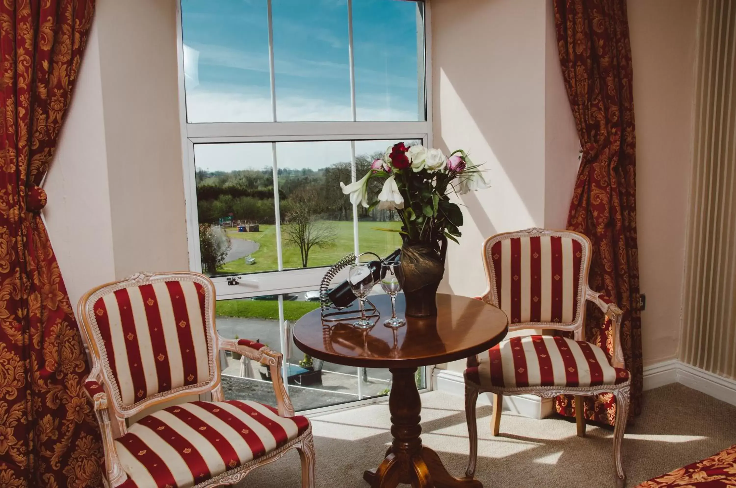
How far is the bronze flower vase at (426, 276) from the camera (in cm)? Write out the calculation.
Endpoints: (423, 240), (423, 317)
Real span: about 28.7 cm
Apparent span = 317 - 240 = 77 px
Focal length: about 520 px
Distance from the camera = focal length * real span / apparent span = 520 * 28.7 / 77 = 193.8 cm
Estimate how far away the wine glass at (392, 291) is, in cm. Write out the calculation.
Endpoints: (389, 261), (394, 328)
Real span: about 25.7 cm
Apparent span = sqrt((394 - 389)^2 + (328 - 261)^2) = 67 px
Distance from the camera = focal length * real span / apparent span = 520 * 25.7 / 67 = 199.5 cm
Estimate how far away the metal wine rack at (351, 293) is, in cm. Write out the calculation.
Endpoints: (365, 252), (365, 327)
Real span: about 31.3 cm
Apparent span = 327 - 252 = 75 px
Distance from the camera = focal length * real span / apparent span = 520 * 31.3 / 75 = 217.0 cm
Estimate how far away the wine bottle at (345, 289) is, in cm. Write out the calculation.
Endpoints: (330, 303), (400, 251)
Real span: about 34.6 cm
Apparent span = sqrt((400 - 330)^2 + (303 - 251)^2) = 87 px
Distance from the camera = focal length * real span / apparent span = 520 * 34.6 / 87 = 206.8 cm
